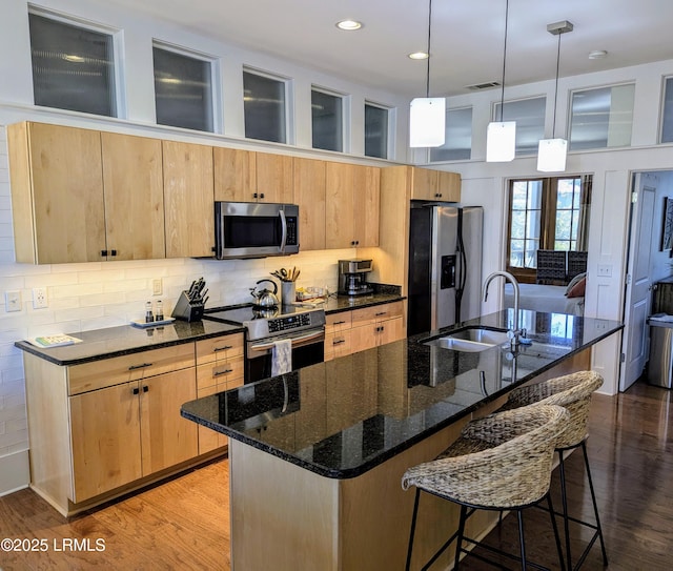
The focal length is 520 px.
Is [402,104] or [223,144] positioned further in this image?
[402,104]

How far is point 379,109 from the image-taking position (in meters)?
5.61

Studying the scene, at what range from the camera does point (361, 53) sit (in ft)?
13.8

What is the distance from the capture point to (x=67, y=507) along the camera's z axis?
2.88 m

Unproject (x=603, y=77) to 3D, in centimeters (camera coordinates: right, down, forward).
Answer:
(244, -191, 479)

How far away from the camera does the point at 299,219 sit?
14.3 ft

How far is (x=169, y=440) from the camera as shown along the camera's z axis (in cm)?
320

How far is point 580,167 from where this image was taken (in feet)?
16.3

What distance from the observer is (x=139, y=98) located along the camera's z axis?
140 inches

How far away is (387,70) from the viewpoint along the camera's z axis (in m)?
4.72

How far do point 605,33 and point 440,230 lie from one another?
6.94ft

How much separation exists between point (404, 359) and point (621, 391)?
137 inches

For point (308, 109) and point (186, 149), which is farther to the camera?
point (308, 109)

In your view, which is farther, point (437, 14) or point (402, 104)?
point (402, 104)

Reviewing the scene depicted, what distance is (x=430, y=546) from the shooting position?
2293mm

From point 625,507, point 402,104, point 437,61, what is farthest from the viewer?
point 402,104

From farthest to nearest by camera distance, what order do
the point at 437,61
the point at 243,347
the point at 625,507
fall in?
the point at 437,61, the point at 243,347, the point at 625,507

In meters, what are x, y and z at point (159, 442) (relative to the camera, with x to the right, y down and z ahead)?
(-1.07, 0.94, 3.15)

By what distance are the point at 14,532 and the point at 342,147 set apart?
157 inches

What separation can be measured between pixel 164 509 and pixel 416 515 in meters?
1.59

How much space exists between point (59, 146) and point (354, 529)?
99.8 inches

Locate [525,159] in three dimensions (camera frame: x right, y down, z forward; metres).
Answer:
(1.91, -1.28, 5.28)

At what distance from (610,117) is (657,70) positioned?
0.50m
